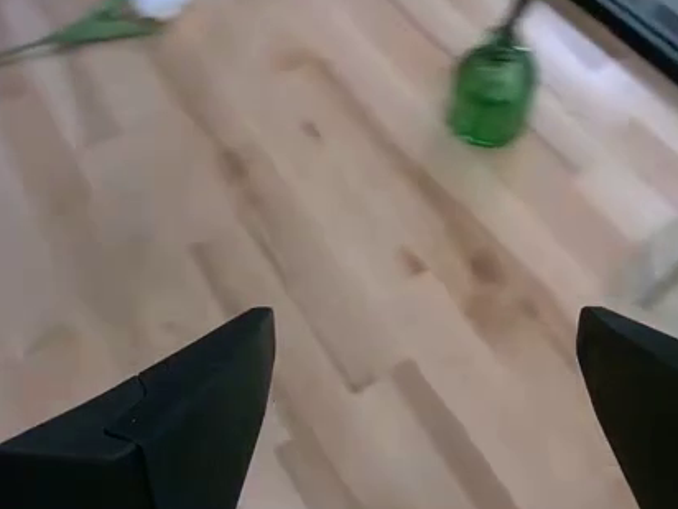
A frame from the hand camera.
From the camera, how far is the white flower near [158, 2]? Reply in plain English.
The white flower near [158, 2] is at a depth of 480mm.
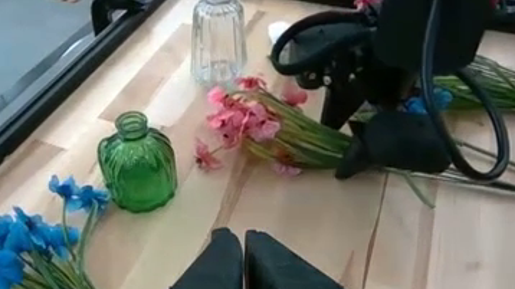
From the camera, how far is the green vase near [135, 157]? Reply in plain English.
The green vase near [135, 157] is at a depth of 392mm.
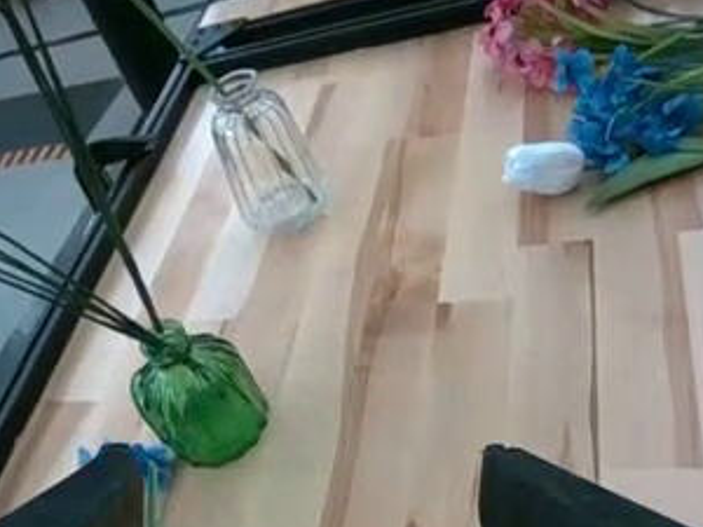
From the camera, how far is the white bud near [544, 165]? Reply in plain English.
The white bud near [544, 165] is at a depth of 467mm.
